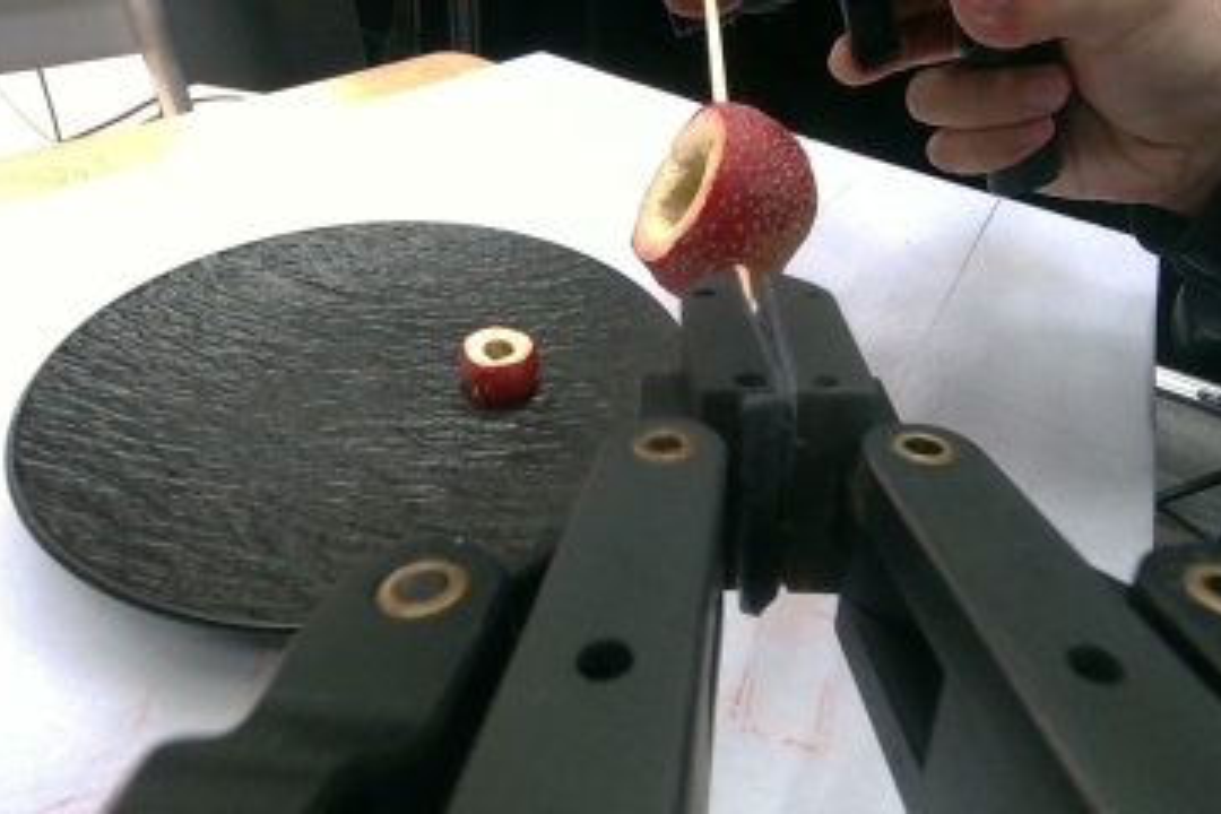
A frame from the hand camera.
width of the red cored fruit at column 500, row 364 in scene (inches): 1.0
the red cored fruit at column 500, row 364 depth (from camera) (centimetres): 25.7
